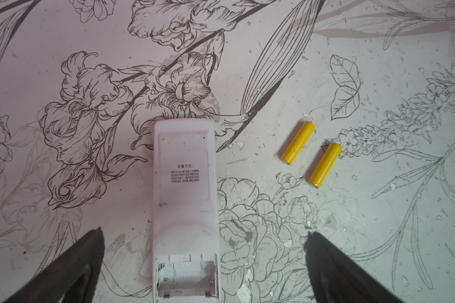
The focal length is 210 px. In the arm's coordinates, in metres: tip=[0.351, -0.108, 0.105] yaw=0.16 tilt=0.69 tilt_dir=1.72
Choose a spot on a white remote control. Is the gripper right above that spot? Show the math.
White remote control: pixel (184, 195)
Where the gripper would land: (200, 214)
Gap right in the picture ≈ -0.014 m
Gap up in the picture ≈ 0.015 m
Picture right, in the arm's axes = (cos(yaw), sin(yaw)) = (cos(0.16), sin(0.16)) = (0.987, 0.159)
Picture up, in the arm's axes = (-sin(yaw), cos(yaw)) = (-0.159, 0.987)
Move = gap right × picture right + gap up × picture up = -0.014 × (0.987, 0.159) + 0.015 × (-0.159, 0.987) = (-0.016, 0.013) m
New position = tip + move = (0.351, -0.108) + (-0.016, 0.013) = (0.335, -0.095) m
Length of the move = √((-0.016)² + 0.013²) = 0.021 m
Lined up (within 0.02 m)? 0.021 ≥ 0.02, so no
